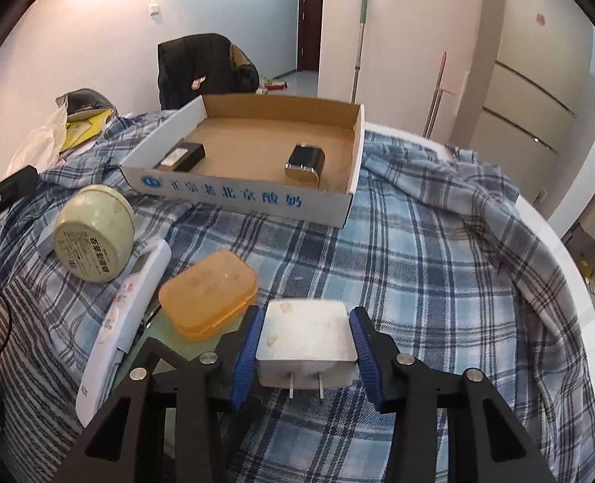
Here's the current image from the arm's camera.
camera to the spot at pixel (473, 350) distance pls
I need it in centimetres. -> 12.7 centimetres
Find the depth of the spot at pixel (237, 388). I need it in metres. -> 0.067 metres
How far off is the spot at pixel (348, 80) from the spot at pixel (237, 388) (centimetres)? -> 166.0 centimetres
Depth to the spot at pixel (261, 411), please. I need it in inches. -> 4.4 inches
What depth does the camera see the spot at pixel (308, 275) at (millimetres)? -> 169 millimetres
